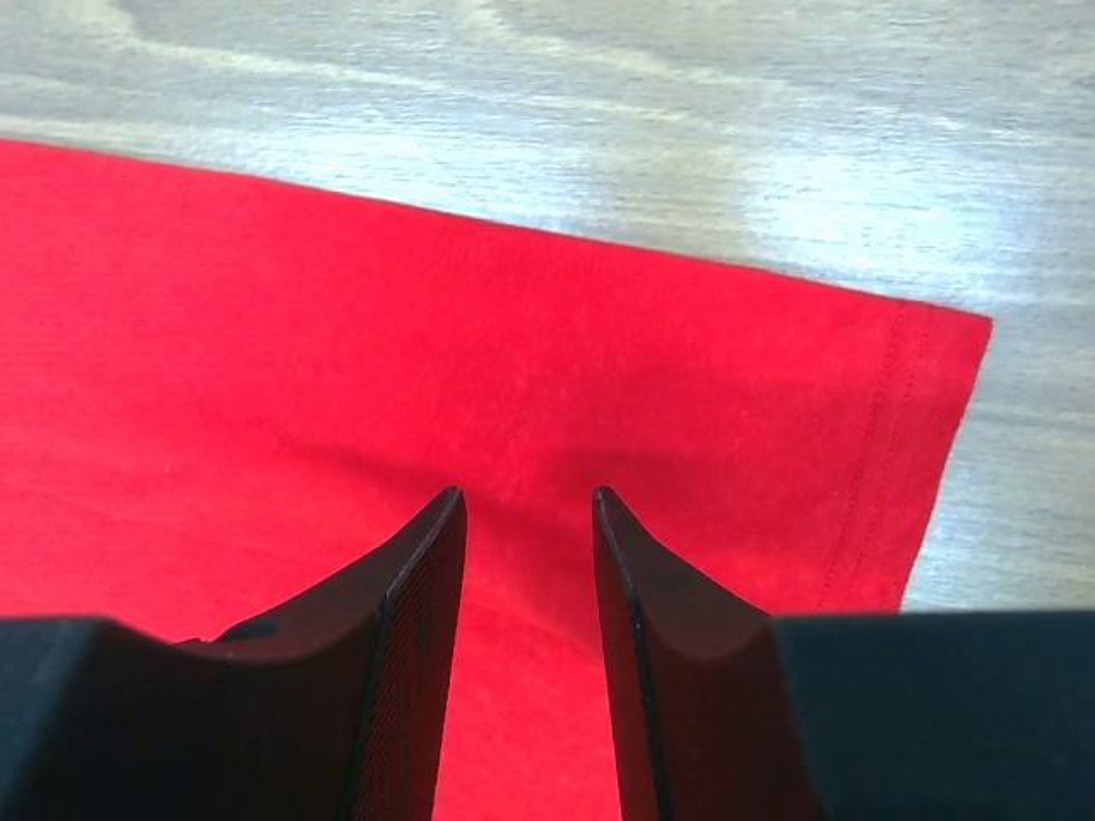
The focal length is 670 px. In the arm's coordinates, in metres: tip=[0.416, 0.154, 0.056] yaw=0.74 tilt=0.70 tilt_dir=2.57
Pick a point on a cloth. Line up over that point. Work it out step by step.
Cloth: at (252, 368)
Going straight down, the gripper lands at: (558, 459)
Offset right in the image ~ -0.091 m
Offset up in the image ~ 0.025 m
Image right, in the arm's axes = (cos(yaw), sin(yaw)) = (cos(0.74), sin(0.74)) = (0.738, 0.674)
Image up, in the arm's axes = (-sin(yaw), cos(yaw)) = (-0.674, 0.738)
Move = offset right * image right + offset up * image up = -0.091 * (0.738, 0.674) + 0.025 * (-0.674, 0.738) = (-0.084, -0.043) m
Goal = tip + move = (0.416, 0.154) + (-0.084, -0.043) = (0.332, 0.111) m
Distance to move = sqrt((-0.084)**2 + (-0.043)**2) = 0.094 m
Lined up already (within 0.02 m)? 0.094 >= 0.02, so no
